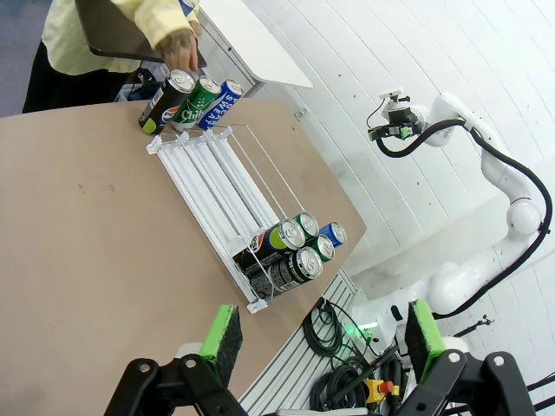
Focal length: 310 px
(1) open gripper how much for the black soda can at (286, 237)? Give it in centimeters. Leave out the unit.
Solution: 5.2
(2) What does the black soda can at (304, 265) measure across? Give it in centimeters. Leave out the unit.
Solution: 5.2
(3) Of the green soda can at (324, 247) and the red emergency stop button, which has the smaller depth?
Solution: green soda can
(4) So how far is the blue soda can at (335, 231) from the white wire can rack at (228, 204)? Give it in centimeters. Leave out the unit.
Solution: 22.6
